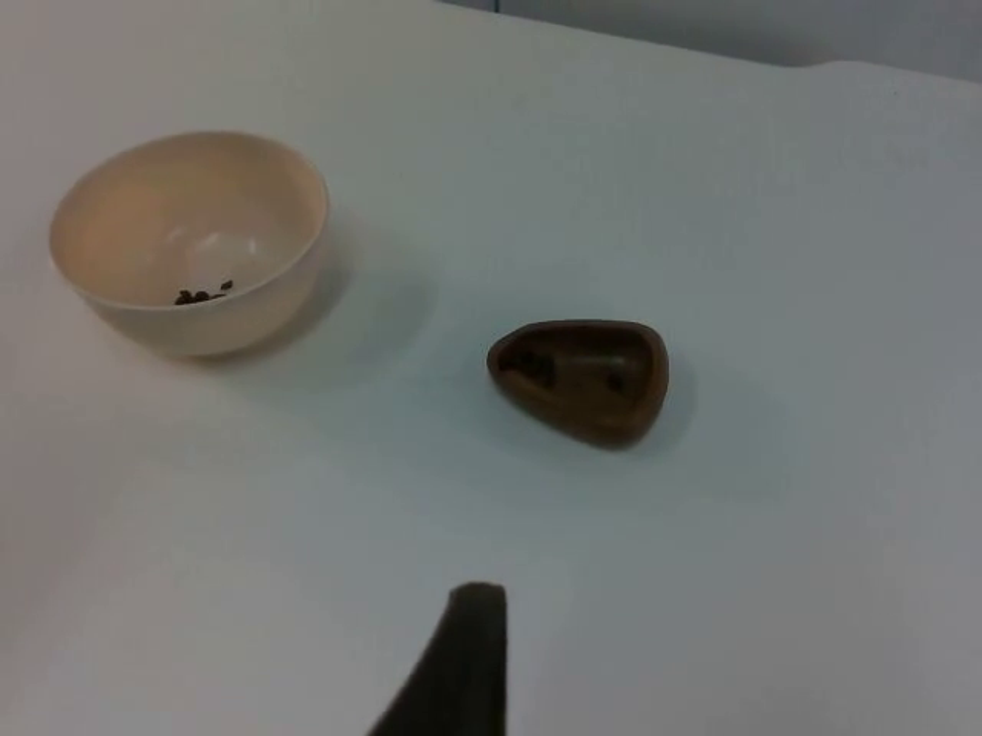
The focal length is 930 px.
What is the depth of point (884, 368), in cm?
50.6
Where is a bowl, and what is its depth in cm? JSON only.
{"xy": [189, 239], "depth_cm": 56.1}
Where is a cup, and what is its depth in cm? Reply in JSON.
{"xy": [582, 379], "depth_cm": 49.6}
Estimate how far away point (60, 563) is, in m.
0.436
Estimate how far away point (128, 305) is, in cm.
44.9
